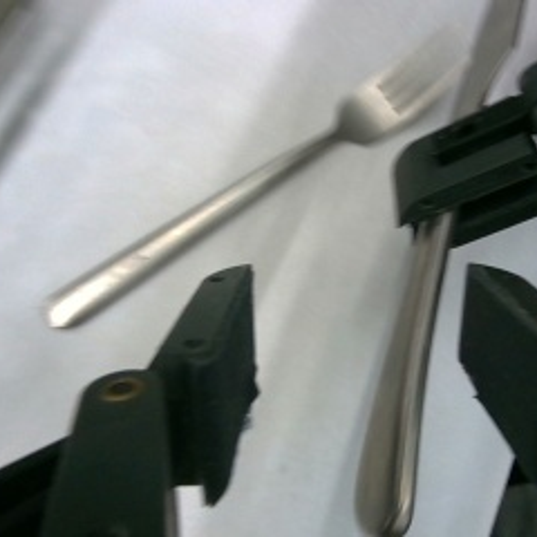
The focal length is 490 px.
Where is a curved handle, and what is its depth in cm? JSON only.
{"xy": [104, 285], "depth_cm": 17.4}
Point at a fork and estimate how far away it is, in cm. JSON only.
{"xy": [390, 99], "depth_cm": 20.9}
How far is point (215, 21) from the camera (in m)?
0.200
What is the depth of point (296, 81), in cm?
20.4
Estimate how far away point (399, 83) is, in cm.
21.0
